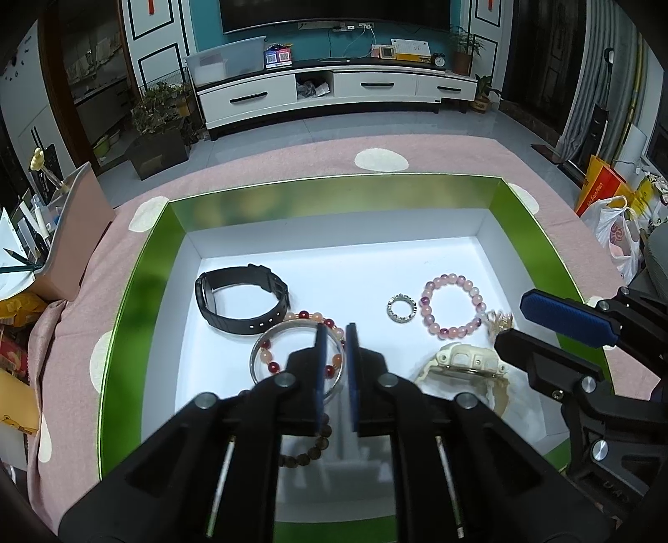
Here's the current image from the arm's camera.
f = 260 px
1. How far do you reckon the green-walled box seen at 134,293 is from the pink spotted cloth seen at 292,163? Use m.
0.256 metres
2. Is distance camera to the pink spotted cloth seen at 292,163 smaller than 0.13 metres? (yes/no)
no
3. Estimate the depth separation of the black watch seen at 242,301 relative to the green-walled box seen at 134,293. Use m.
0.072 metres
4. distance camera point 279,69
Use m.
1.195 metres
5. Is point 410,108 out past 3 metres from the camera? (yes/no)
no
